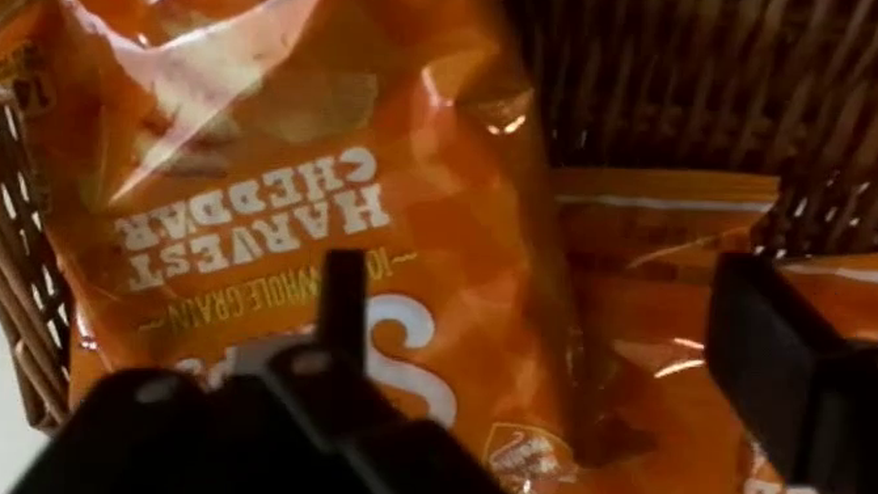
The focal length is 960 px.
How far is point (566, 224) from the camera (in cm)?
24.0
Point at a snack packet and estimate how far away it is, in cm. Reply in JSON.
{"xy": [244, 51], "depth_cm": 19.0}
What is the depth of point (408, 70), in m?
0.185
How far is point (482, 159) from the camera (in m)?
0.189
